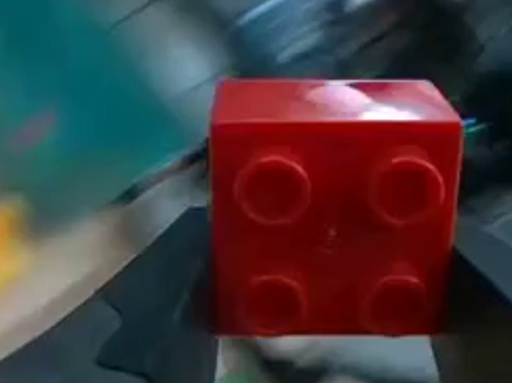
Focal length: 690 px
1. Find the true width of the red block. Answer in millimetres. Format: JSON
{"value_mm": 31}
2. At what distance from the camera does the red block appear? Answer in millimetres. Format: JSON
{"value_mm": 87}
